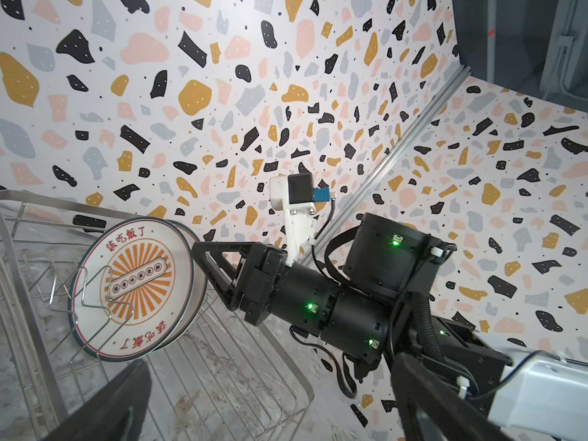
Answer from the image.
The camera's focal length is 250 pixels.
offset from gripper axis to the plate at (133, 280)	185mm to the left / 120mm down.
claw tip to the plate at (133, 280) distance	310mm.
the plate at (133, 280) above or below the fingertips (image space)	Above.
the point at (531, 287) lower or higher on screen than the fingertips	Higher.
